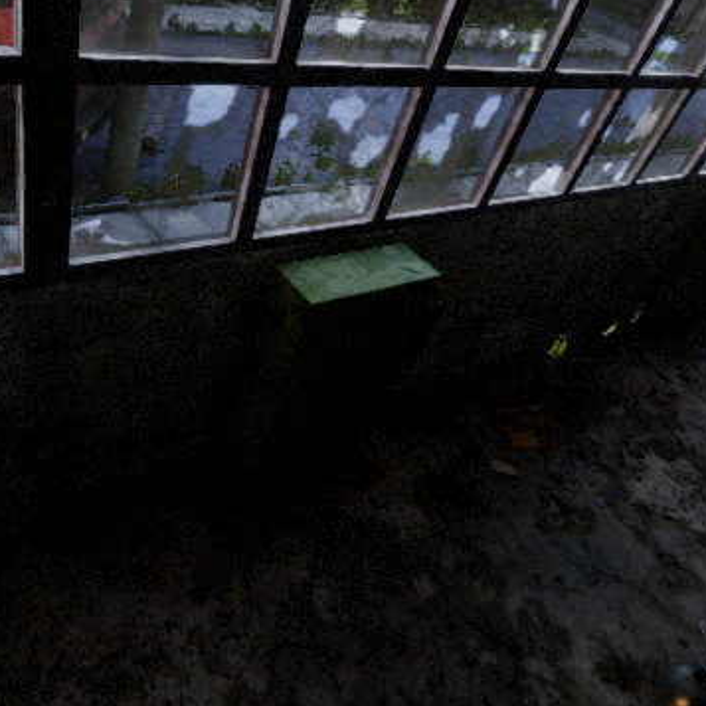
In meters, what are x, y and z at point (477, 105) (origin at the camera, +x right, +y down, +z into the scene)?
(3.45, -7.36, 19.37)

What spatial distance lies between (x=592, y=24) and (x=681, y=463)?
38642 mm

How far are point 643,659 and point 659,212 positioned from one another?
5.23 meters

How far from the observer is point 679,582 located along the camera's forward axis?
7113 mm

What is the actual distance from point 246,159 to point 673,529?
6.36 metres

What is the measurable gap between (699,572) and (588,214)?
3.88 metres

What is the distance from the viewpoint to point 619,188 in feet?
24.8

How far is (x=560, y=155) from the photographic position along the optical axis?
17.6 m

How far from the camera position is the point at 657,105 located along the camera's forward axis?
63.9ft

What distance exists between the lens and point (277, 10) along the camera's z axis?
134 inches

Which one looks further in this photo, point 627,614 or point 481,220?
point 627,614

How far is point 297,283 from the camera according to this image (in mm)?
4481

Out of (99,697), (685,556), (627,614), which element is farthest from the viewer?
(685,556)

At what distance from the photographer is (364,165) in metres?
13.4

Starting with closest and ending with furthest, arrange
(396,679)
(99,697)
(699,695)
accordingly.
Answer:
(99,697) < (396,679) < (699,695)

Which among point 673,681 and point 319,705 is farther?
point 673,681

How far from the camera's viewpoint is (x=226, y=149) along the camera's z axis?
1208 cm

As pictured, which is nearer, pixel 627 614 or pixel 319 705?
pixel 319 705

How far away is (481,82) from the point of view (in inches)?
189

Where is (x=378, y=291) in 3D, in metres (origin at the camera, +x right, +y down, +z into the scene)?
(0.14, -0.47, 4.77)

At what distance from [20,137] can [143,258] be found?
1103 mm

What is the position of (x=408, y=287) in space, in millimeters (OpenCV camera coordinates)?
(376, -523, 5062)

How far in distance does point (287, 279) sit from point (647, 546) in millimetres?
5158
